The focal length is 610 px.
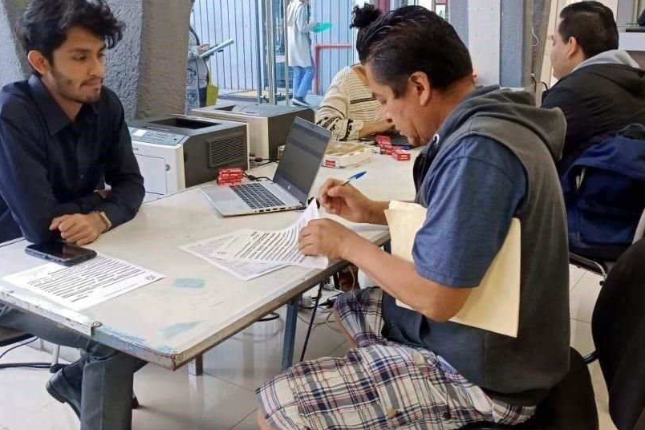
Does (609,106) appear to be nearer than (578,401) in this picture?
No

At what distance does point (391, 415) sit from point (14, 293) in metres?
0.79

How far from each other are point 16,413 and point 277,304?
131cm

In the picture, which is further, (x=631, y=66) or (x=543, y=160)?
(x=631, y=66)

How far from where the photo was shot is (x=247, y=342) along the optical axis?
2.52 m

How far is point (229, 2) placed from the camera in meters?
6.59

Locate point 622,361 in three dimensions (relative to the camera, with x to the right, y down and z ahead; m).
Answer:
(0.59, 0.29, 1.24)

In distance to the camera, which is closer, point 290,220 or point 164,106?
point 290,220

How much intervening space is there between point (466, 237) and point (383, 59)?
390 mm

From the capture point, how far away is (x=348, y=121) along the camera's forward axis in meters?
2.73

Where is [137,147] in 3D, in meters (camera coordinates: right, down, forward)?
(-0.64, -0.23, 2.10)

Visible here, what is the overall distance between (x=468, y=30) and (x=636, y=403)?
12.3 feet

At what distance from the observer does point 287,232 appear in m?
1.59

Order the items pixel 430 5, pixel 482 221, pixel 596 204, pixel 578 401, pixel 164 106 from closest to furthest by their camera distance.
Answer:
1. pixel 482 221
2. pixel 578 401
3. pixel 596 204
4. pixel 164 106
5. pixel 430 5

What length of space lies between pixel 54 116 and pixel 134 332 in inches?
33.2

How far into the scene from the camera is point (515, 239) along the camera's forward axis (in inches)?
41.7

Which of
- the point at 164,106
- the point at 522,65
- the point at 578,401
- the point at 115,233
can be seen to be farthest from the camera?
the point at 522,65

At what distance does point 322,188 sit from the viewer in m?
1.64

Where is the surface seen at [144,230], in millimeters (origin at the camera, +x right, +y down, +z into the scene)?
(-476, 42, 1636)

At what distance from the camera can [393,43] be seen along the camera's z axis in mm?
1172

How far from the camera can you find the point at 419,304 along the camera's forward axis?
112 centimetres

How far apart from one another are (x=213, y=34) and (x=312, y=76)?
1.21m

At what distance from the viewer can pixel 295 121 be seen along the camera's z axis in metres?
2.01
